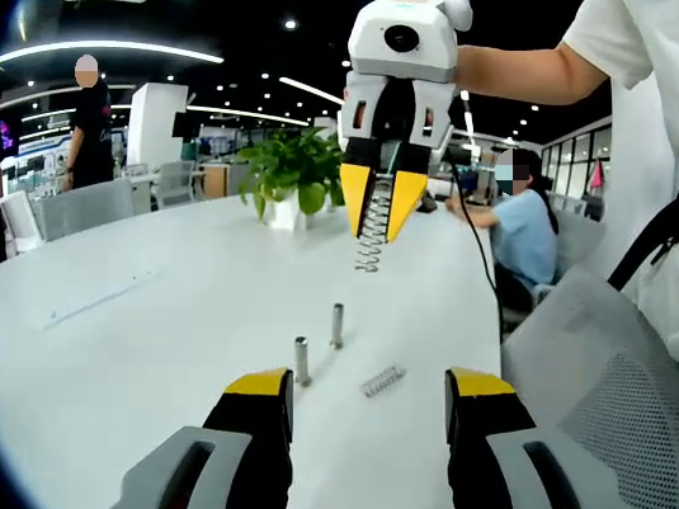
From this vantage point, how far off is the spot at (x=207, y=358) (millimeters)? Use a full sentence. The camera is separated from the spot at (x=207, y=358) by 270 mm.
Compute the depth of the spot at (x=551, y=71) in camera coordinates. I need it in millimeters. Tell me briefly. The spot at (x=551, y=71) is at a depth of 178 mm.
The spot at (x=207, y=215) is further than the spot at (x=283, y=409) by how much (millimeters)? Use a full sentence. The additional distance from the camera to the spot at (x=207, y=215), beyond the spot at (x=283, y=409), is 822 mm.
Which is farther from the spot the photo was taken from, the spot at (x=142, y=204) or the spot at (x=221, y=199)? Use a full sentence. When the spot at (x=142, y=204) and the spot at (x=221, y=199) are compared by camera distance, the farther is the spot at (x=142, y=204).
Is the spot at (x=213, y=52) less than 7000 mm away from where the picture was taken? Answer yes or no. Yes
